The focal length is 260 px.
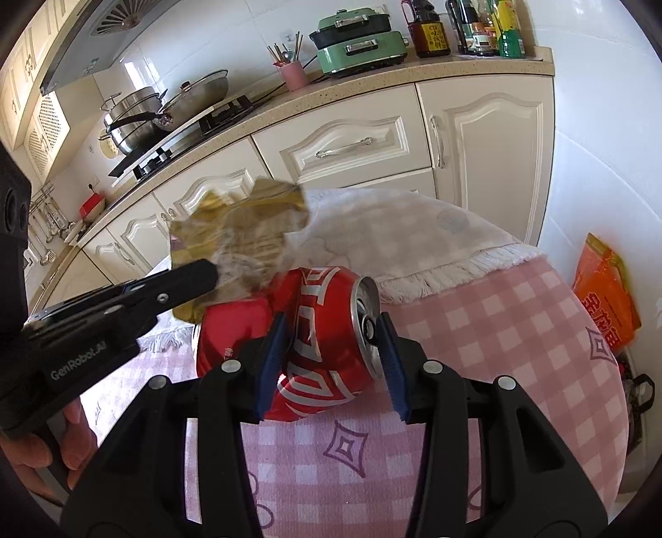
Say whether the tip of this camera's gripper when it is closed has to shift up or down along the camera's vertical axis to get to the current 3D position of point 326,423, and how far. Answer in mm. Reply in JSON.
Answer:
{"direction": "down", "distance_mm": 52}

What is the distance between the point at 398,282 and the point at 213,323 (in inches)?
4.49

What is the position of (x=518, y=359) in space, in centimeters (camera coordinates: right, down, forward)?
(9.6, 5.4, 9.9)

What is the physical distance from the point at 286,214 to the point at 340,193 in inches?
5.15

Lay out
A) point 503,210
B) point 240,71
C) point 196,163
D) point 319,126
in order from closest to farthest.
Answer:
point 319,126, point 196,163, point 503,210, point 240,71

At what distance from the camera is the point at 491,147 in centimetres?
52.2

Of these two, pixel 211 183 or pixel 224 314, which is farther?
pixel 211 183

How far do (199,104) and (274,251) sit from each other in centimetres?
81.8

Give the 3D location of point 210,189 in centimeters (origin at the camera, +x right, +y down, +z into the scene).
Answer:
(-34.5, -18.5, 65.0)

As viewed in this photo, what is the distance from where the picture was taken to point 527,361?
9.5 cm

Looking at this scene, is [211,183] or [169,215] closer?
[211,183]

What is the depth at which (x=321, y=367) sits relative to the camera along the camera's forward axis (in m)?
0.095

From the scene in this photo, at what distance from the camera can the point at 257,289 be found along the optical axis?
139mm

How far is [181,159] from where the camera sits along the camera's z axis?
573mm

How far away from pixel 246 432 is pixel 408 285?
13.8 centimetres

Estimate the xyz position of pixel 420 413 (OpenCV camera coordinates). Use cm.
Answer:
(2.6, 4.6, 6.1)

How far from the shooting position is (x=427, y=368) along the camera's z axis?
75 millimetres

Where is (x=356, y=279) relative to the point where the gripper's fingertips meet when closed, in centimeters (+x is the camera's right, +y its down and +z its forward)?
(1.0, -2.5, -1.5)

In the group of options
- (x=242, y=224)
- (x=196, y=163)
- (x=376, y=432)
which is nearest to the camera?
(x=376, y=432)

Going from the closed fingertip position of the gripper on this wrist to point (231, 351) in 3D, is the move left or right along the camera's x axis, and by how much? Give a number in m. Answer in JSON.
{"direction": "left", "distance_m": 0.049}

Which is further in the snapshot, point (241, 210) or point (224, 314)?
point (241, 210)

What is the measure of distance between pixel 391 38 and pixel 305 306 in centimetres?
69.1

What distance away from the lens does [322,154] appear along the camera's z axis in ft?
1.899

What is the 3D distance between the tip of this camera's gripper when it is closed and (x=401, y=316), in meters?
0.043

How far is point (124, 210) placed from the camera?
0.696 meters

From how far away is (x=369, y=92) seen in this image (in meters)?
0.467

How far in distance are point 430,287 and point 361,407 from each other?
0.273ft
